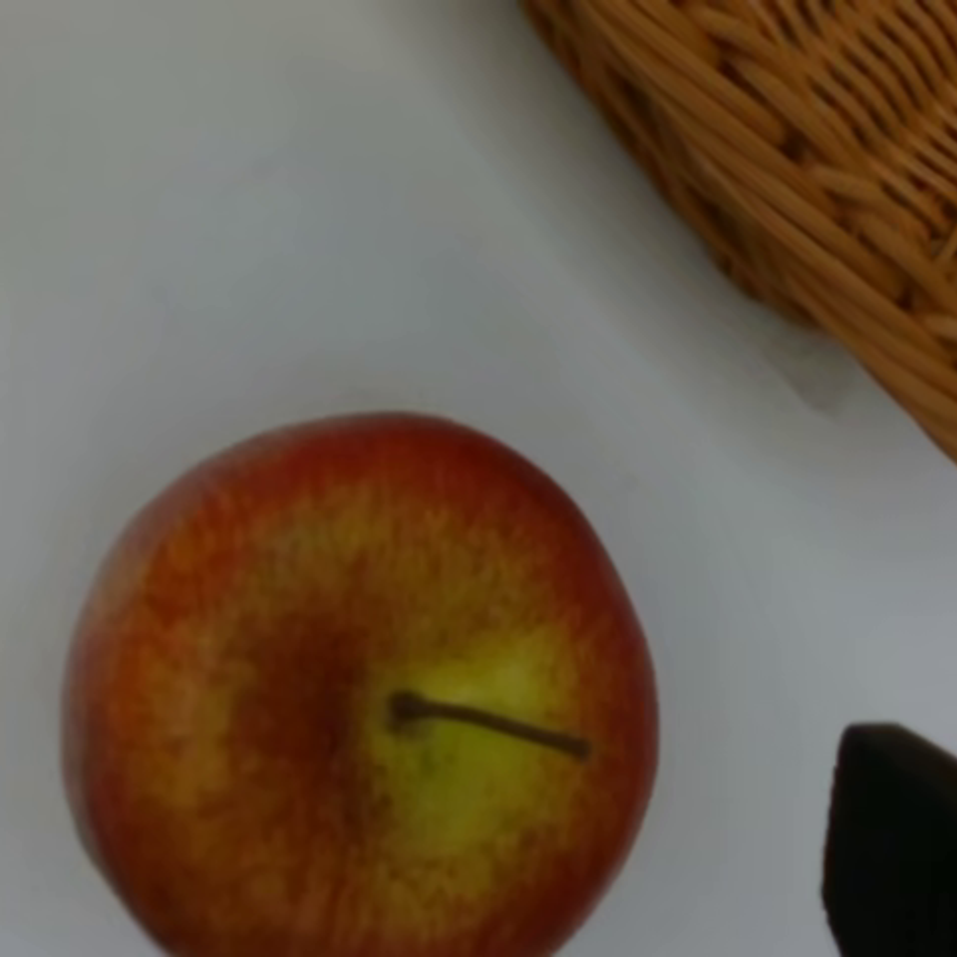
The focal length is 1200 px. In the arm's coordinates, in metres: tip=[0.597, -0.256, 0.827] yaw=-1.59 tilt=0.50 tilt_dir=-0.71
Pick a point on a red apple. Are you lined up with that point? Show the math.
Red apple: at (353, 698)
Where the gripper would land: (314, 755)
Gap right in the picture ≈ 0.006 m
Gap up in the picture ≈ 0.005 m
Picture right, in the arm's axes = (cos(yaw), sin(yaw)) = (cos(-1.59), sin(-1.59)) = (-0.019, -1.000)
Picture up, in the arm's axes = (-sin(yaw), cos(yaw)) = (1.000, -0.019)
Move = gap right × picture right + gap up × picture up = 0.006 × (-0.019, -1.000) + 0.005 × (1.000, -0.019) = (0.005, -0.006) m
Target = tip + move = (0.597, -0.256) + (0.005, -0.006) = (0.602, -0.262) m
Length of the move = √(0.005² + (-0.006)²) = 0.008 m
Lined up (within 0.02 m)? 0.008 < 0.02, so yes
